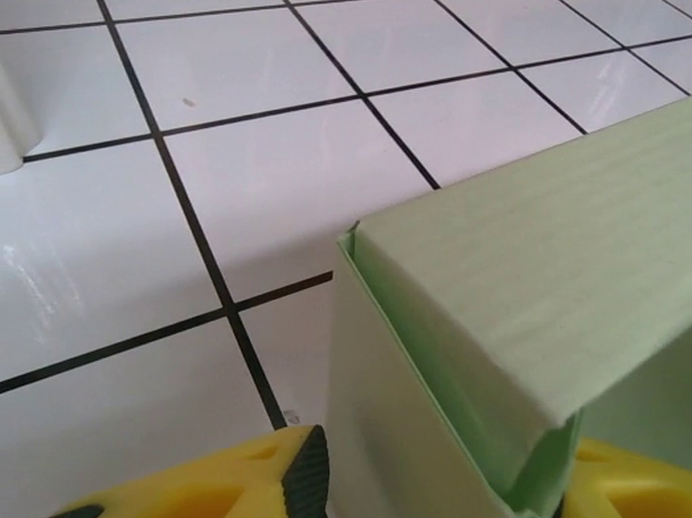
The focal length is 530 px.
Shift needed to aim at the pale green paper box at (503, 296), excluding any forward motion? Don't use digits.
nine millimetres to the right; forty millimetres up
